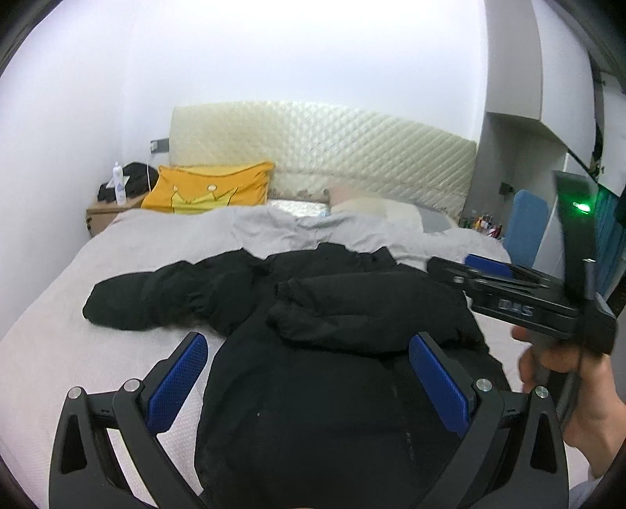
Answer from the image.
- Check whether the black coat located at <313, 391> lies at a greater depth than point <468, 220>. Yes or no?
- No
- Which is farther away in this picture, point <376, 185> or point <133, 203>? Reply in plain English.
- It would be point <376, 185>.
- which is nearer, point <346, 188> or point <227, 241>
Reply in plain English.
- Closer: point <227, 241>
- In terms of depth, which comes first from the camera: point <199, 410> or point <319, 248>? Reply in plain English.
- The nearer one is point <199, 410>.
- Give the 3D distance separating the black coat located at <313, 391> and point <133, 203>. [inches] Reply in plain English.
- They're about 46.3 inches apart.
